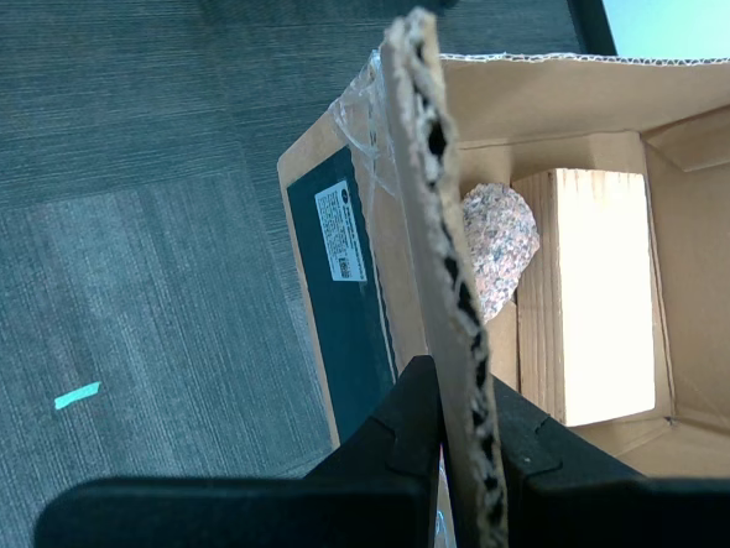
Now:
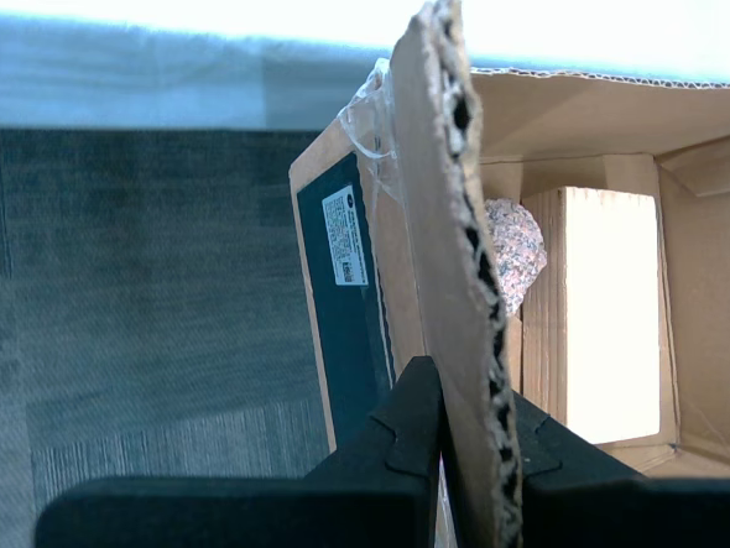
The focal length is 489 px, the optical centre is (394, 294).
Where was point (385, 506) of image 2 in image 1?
on the gripper
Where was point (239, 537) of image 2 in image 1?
on the gripper
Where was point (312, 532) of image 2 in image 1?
on the gripper
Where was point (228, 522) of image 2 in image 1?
on the gripper
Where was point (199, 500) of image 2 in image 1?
on the gripper
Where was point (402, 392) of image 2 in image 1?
on the gripper
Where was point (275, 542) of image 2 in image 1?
on the gripper
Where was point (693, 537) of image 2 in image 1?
on the gripper
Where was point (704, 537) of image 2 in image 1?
on the gripper
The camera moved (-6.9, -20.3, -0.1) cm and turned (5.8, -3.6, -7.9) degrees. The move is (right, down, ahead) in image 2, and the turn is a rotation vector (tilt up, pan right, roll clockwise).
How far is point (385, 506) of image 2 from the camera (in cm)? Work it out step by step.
Match in image 1: it moves with the camera, so can't triangulate
Depth by eye ≈ 3.4 cm
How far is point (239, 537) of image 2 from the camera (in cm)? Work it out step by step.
Match in image 1: it moves with the camera, so can't triangulate
Depth by eye ≈ 3.4 cm
